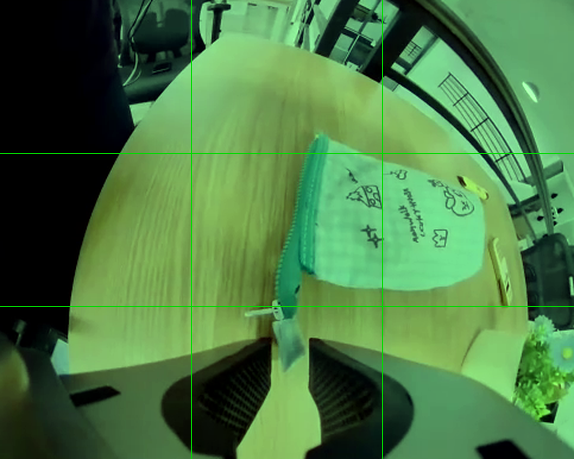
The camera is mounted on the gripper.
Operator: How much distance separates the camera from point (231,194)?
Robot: 15.0 cm
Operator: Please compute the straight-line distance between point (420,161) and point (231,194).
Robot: 29.1 cm
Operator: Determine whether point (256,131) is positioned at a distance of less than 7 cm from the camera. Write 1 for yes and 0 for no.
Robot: 0
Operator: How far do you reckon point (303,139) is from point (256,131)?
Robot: 5.0 cm
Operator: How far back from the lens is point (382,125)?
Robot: 24.6 cm
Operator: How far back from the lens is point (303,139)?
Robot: 18.5 cm
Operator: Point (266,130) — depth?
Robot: 17.8 cm
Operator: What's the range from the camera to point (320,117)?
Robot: 20.6 cm
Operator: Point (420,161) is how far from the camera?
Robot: 24.5 cm
